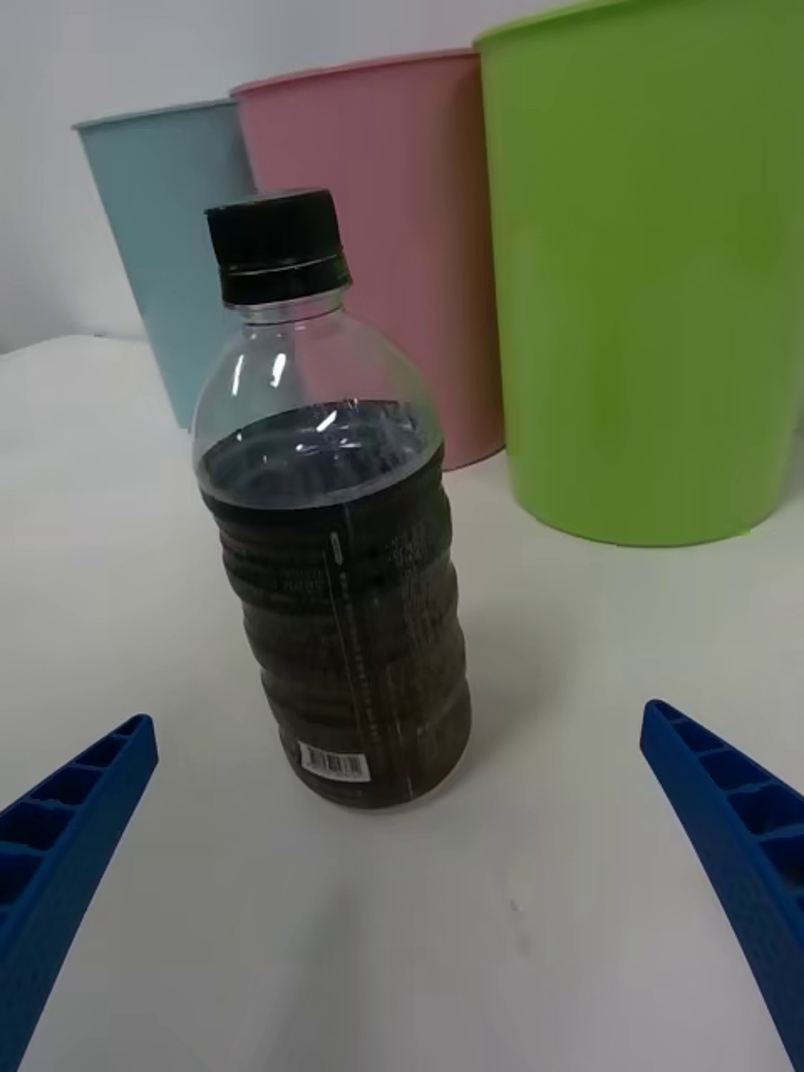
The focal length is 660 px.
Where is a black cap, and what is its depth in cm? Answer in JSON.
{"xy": [283, 243], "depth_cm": 14.5}
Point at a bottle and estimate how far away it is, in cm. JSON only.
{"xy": [319, 466], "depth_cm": 15.7}
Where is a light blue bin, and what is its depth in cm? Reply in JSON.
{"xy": [154, 188], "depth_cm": 42.9}
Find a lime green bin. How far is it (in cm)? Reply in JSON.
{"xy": [649, 206], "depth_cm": 24.8}
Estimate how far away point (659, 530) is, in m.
0.32
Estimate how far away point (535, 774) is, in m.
0.23
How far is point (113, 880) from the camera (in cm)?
21.2
